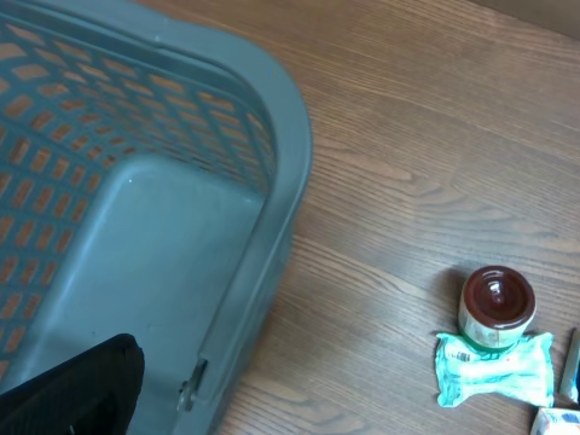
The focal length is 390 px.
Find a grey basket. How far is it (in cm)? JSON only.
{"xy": [135, 137], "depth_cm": 40.5}
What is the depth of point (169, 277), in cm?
43.7
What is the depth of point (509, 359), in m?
0.41
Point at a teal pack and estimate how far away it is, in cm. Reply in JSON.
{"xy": [511, 372], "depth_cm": 40.8}
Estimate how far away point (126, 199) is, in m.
0.45
